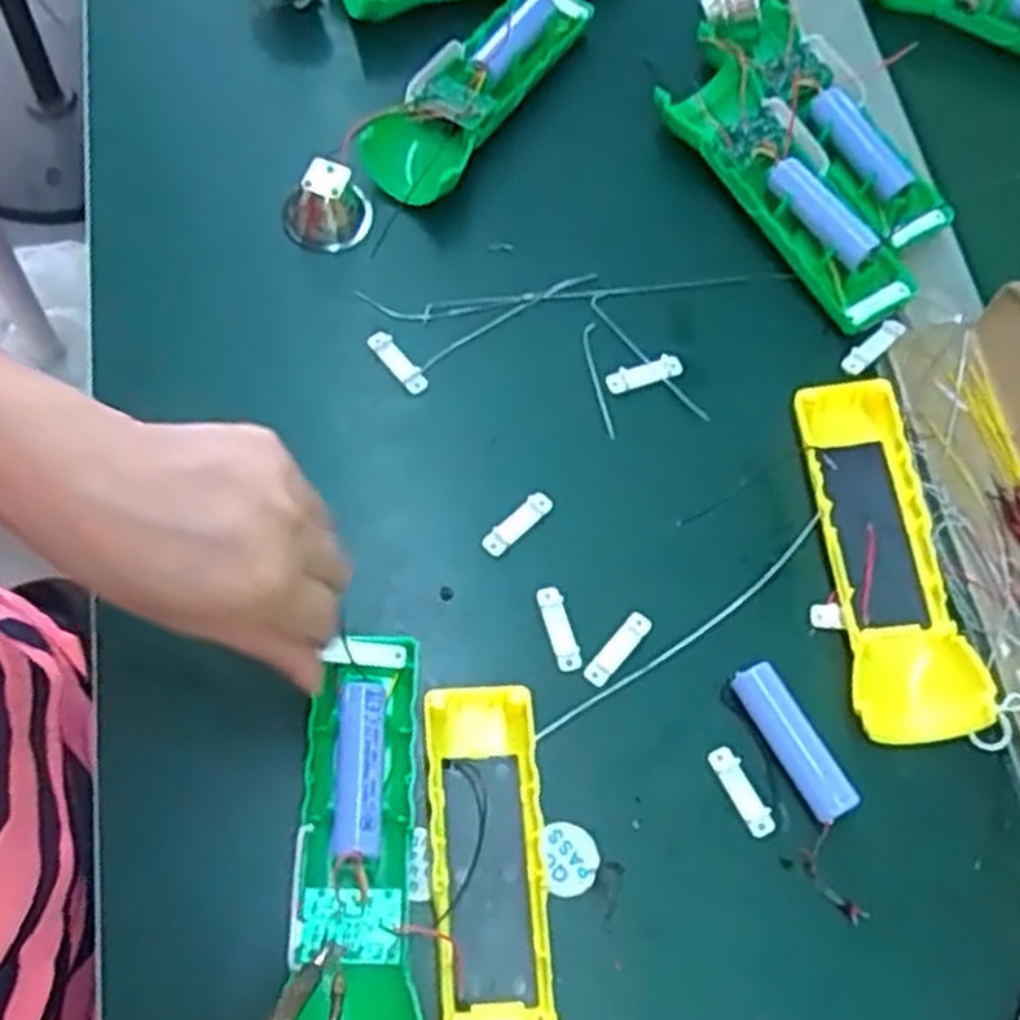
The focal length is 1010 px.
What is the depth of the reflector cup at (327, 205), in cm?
50.5
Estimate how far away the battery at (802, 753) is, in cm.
40.9
